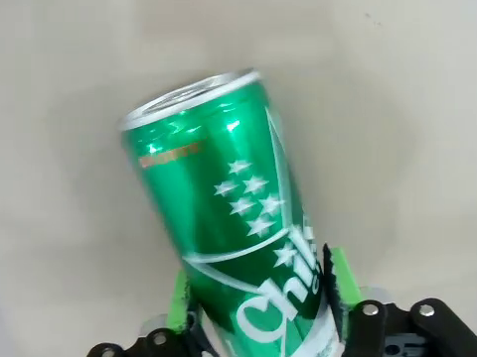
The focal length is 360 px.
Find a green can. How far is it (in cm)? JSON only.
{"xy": [203, 145], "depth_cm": 9.6}
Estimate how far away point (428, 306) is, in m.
0.098
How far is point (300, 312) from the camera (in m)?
0.122
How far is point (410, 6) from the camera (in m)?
0.133
